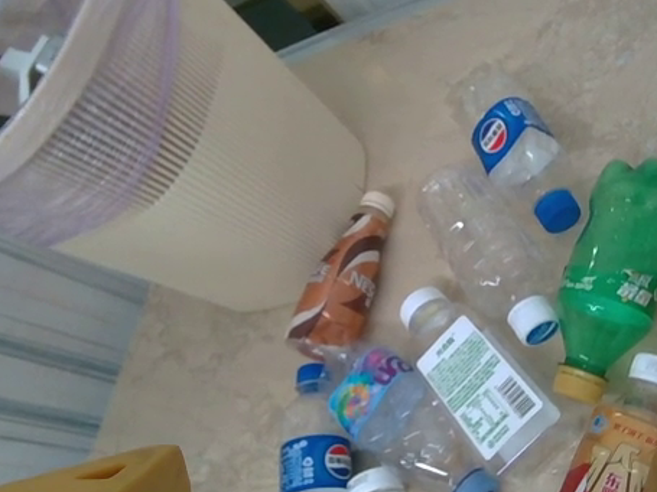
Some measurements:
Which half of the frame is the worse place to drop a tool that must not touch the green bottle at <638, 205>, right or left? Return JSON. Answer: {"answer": "right"}
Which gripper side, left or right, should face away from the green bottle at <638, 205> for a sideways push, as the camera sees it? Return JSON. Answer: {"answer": "left"}
